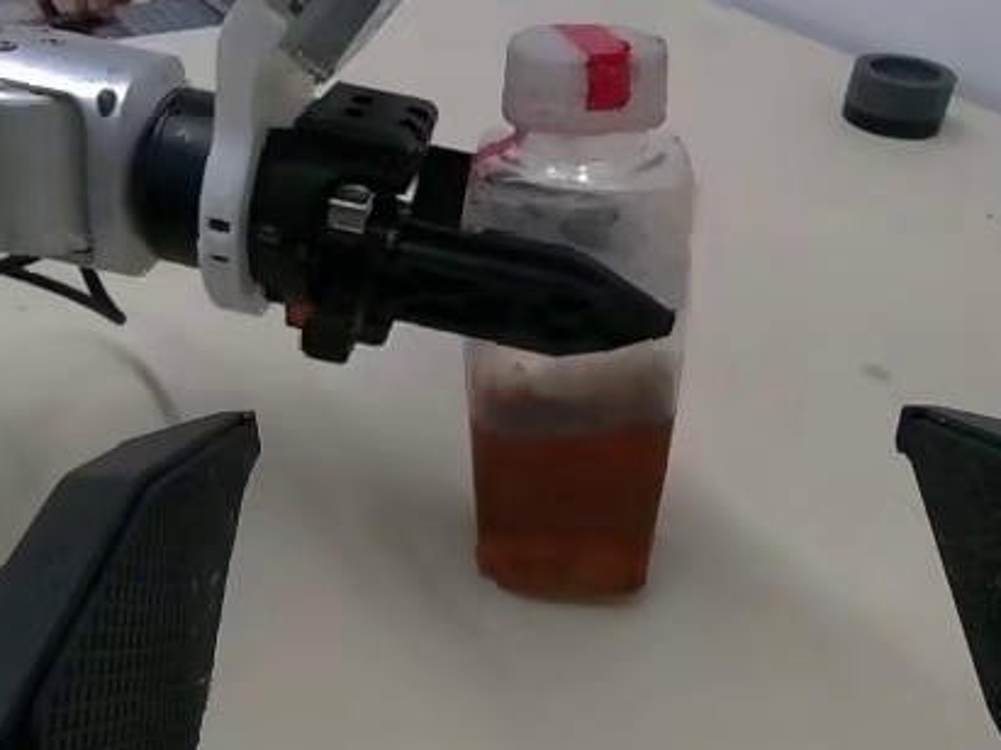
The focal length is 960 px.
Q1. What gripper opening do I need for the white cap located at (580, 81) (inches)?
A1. 1.0 in.

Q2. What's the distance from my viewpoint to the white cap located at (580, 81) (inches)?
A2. 8.7 in.

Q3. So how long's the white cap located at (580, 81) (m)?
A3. 0.038 m.

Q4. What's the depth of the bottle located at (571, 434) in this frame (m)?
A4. 0.252 m.

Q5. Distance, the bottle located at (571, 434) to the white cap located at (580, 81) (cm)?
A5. 9.0 cm.

